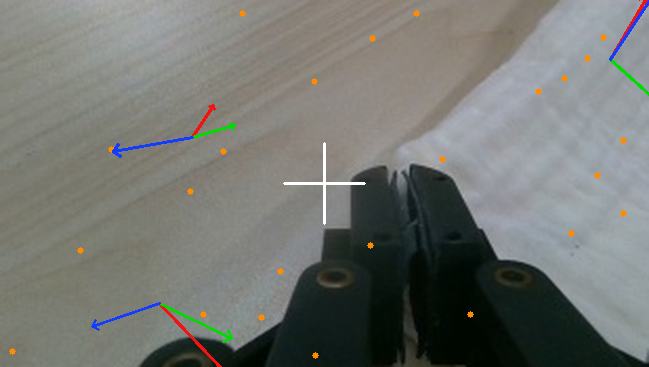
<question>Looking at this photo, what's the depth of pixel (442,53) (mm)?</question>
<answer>149</answer>
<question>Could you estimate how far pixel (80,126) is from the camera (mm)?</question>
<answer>126</answer>
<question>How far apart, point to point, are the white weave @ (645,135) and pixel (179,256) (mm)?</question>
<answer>131</answer>
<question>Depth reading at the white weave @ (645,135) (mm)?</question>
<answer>124</answer>
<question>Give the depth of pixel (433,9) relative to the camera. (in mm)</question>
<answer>159</answer>
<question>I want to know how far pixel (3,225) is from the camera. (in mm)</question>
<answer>112</answer>
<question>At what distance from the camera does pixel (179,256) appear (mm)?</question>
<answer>110</answer>
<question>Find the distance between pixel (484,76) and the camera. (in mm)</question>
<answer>144</answer>
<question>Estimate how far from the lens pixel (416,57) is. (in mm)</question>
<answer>147</answer>
